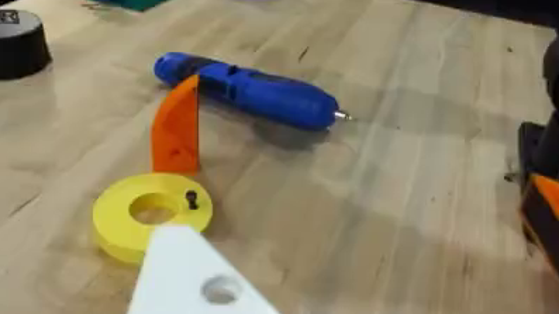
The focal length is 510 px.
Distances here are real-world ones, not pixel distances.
dist the spot at (113, 27) to the spot at (276, 159):
364 mm
dist the spot at (472, 240) to the spot at (171, 154):
266 mm
dist the spot at (506, 303) to the spot at (383, 213):
118 mm
deeper of the spot at (506, 303) and the spot at (371, 26):
the spot at (371, 26)
farther from camera (the spot at (276, 159) vs the spot at (113, 27)):
the spot at (113, 27)
depth to the spot at (472, 240):
422 mm
the spot at (383, 213) camera distance:
439 mm
the spot at (171, 154) camera range:
449 mm
